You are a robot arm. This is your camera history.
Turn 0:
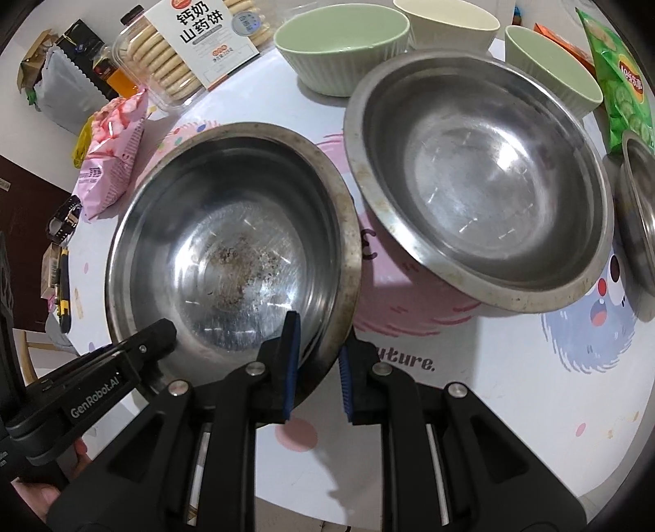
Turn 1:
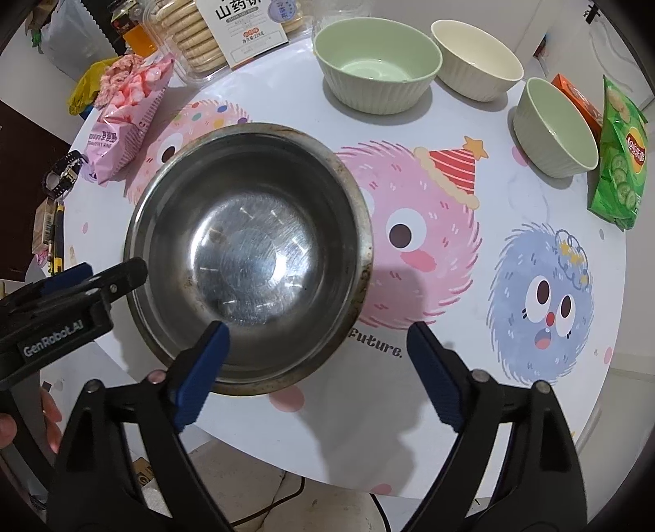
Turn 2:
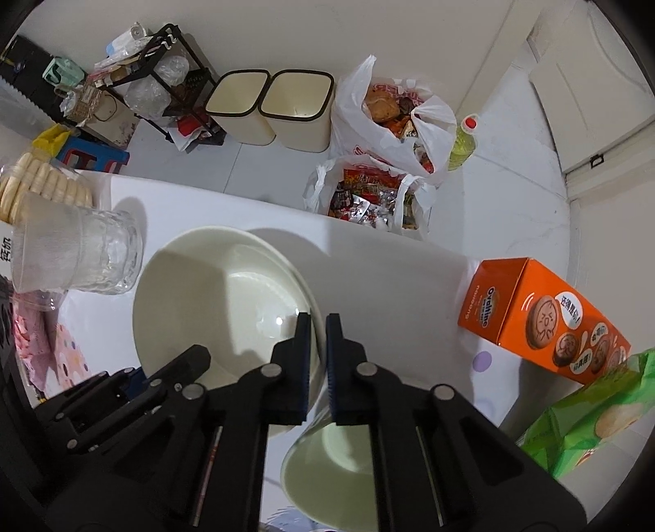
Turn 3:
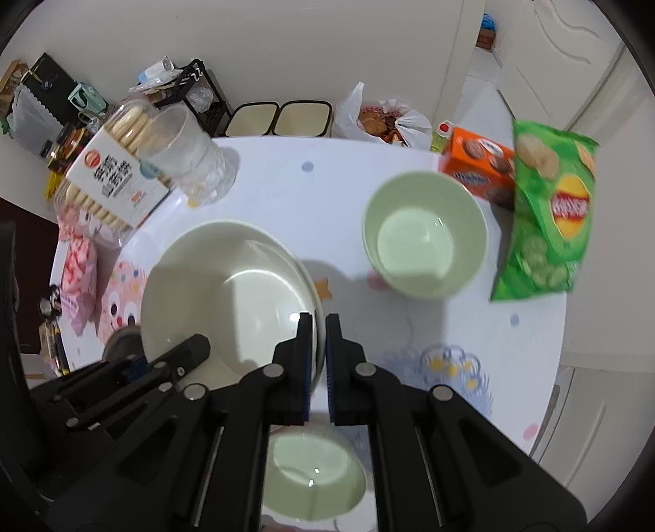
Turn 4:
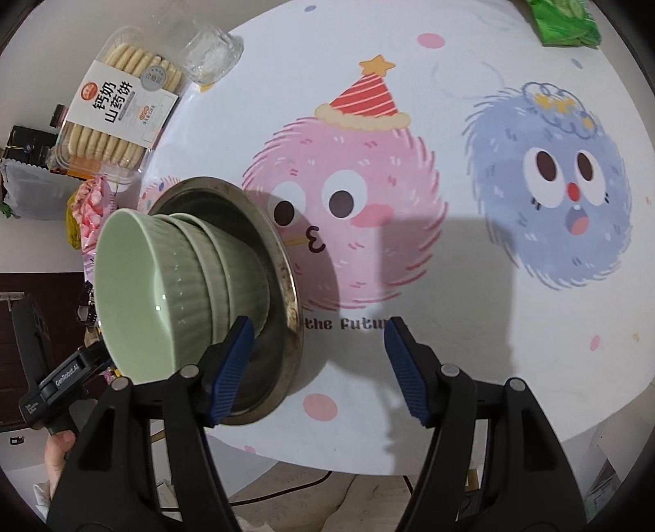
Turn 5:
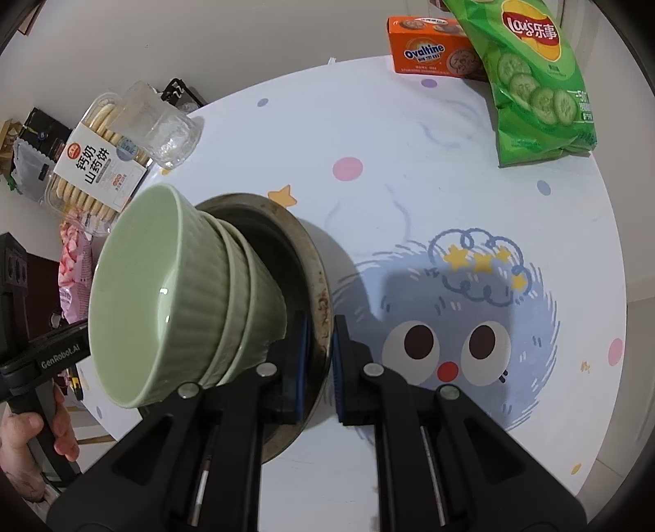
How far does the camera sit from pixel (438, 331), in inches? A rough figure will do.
about 6 inches
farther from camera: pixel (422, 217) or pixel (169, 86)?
pixel (169, 86)
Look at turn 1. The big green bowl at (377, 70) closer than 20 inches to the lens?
yes
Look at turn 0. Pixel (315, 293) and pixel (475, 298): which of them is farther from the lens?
pixel (315, 293)
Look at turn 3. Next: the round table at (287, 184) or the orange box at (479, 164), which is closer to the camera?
the orange box
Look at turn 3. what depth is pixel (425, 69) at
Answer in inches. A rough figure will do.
about 23 inches
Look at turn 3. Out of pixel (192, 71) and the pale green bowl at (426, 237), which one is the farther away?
pixel (192, 71)
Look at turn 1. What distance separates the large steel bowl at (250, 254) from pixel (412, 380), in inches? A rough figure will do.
about 6 inches
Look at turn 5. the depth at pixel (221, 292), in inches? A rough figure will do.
about 4 inches
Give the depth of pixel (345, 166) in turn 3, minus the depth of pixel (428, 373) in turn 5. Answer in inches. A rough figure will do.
6 inches
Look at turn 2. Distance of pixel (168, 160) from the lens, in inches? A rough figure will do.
about 39 inches
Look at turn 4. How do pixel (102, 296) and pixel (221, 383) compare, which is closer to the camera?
pixel (221, 383)
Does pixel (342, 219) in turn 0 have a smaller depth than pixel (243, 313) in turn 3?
yes
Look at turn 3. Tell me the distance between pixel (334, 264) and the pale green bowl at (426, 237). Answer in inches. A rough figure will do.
about 4 inches
